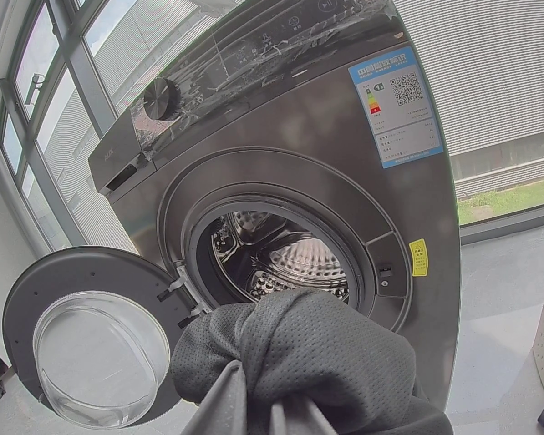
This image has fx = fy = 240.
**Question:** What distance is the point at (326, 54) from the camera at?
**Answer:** 0.216 m

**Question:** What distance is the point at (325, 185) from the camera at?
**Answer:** 0.286 m

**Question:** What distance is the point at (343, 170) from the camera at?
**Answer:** 0.267 m

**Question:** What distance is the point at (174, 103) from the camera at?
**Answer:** 0.292 m

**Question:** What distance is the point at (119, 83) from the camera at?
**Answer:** 1.212 m

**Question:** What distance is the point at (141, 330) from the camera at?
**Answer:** 0.385 m

